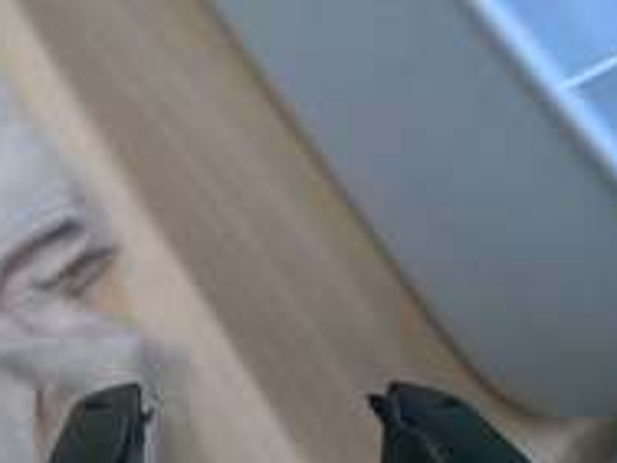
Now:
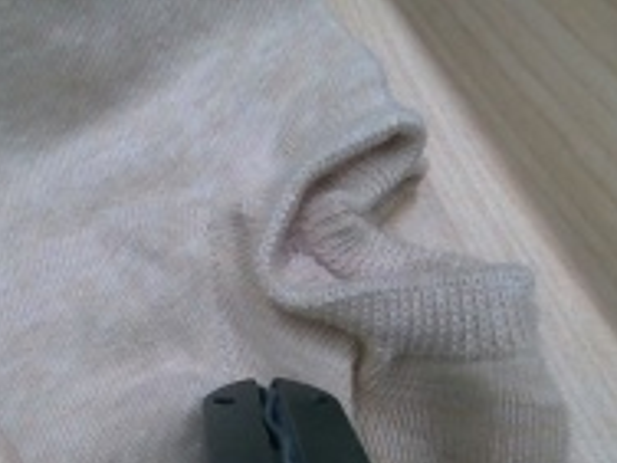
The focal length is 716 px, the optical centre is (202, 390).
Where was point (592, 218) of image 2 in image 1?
[164, 181]
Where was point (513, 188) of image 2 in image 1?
[111, 164]
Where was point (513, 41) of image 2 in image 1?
[116, 57]
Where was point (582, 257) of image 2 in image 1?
[156, 208]
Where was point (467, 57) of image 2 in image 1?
[83, 71]
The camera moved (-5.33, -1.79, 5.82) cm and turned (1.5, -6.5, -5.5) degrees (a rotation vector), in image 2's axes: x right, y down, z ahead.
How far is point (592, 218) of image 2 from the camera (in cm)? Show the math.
In image 1: (164, 181)
Lens distortion: small
With the camera's turn undone = (164, 181) rotated by (-1.5, 6.5, 5.5) degrees = (264, 202)
Parallax in x = 264 - 592 = -328 px
Pixels from centre = 264 - 202 = 62 px
Depth = (focal length · move right - pixels from centre · move ahead) / parallax = (716 · (-5.33) - 62 · 5.82) / (-328) = (-3816.28 - 360.84) / (-328) = -4177.12 / (-328) = 12.7 cm
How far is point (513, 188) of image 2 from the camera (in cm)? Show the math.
In image 1: (111, 164)
Lens distortion: small
With the camera's turn undone = (111, 164) rotated by (-1.5, 6.5, 5.5) degrees = (214, 182)
Parallax in x = 214 - 513 = -299 px
Pixels from centre = 214 - 202 = 12 px
Depth = (focal length · move right - pixels from centre · move ahead) / parallax = (716 · (-5.33) - 12 · 5.82) / (-299) = (-3816.28 - 69.84) / (-299) = -3886.12 / (-299) = 13.0 cm
